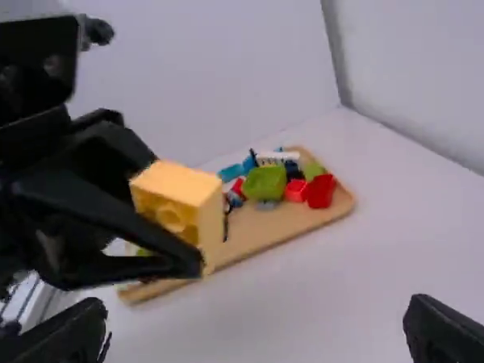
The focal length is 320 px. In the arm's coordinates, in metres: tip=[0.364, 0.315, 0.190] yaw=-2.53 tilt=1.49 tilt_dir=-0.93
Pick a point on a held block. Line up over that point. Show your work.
Held block: at (180, 198)
Going straight down, the gripper lands: below the image
Gap right in the image ≈ -0.022 m
Gap up in the image ≈ 0.039 m
Image right, in the arm's axes = (cos(yaw), sin(yaw)) = (cos(-2.53), sin(-2.53)) = (-0.819, -0.574)
Image up, in the arm's axes = (-sin(yaw), cos(yaw)) = (0.574, -0.819)
Move = gap right * image right + gap up * image up = -0.022 * (-0.819, -0.574) + 0.039 * (0.574, -0.819) = (0.040, -0.019) m
New position = tip + move = (0.364, 0.315) + (0.040, -0.019) = (0.404, 0.296) m
Distance to move = sqrt(0.040^2 + (-0.019)^2) = 0.044 m
Lined up to begin with (within 0.02 m)? 0.044 >= 0.02, so no
